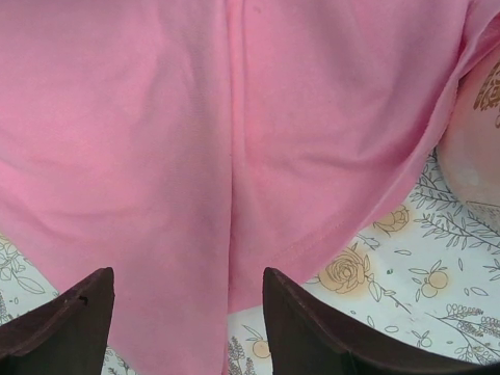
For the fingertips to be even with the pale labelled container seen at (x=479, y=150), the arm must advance 2.1 inches.
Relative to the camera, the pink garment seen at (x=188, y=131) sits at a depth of 9.0 inches.
